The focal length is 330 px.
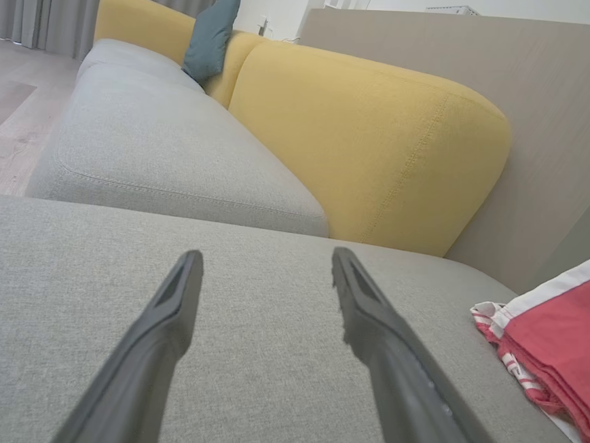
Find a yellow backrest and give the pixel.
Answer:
(373, 141)

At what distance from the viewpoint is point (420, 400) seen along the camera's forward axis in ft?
0.20

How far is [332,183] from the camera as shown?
81.6cm

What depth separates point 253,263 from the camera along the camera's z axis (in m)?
0.35

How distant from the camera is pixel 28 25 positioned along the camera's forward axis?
101.20 inches

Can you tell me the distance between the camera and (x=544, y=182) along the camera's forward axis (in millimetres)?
748

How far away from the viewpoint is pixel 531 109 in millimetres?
792

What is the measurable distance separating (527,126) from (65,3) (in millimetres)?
3556

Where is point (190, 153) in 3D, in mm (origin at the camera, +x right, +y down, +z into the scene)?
(-203, -131, 633)

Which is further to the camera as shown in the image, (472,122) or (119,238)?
(472,122)

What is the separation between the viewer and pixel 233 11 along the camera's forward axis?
5.390ft

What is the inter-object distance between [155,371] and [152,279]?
220 mm

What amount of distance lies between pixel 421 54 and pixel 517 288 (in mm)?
751

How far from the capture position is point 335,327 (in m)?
0.30

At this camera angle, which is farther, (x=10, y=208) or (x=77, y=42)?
(x=77, y=42)

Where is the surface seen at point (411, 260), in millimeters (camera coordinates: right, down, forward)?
(194, 66, 575)

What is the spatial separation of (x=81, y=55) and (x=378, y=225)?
134.45 inches

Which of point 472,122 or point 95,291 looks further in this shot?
point 472,122

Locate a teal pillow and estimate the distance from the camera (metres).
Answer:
[210, 37], 1.652 metres
